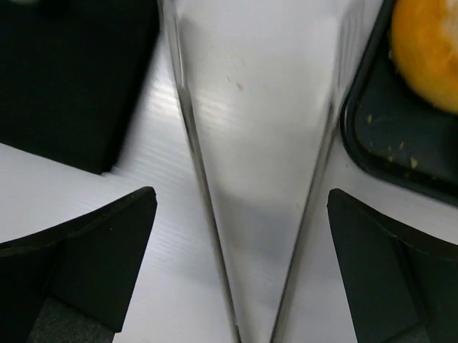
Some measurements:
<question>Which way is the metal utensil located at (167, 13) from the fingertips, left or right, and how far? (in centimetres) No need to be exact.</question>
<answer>5cm left.</answer>
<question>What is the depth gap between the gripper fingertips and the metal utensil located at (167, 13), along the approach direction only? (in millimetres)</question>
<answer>121mm.</answer>
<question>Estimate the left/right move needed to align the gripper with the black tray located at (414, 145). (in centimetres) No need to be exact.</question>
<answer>12cm right.</answer>
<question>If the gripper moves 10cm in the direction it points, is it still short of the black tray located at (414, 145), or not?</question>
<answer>No.</answer>
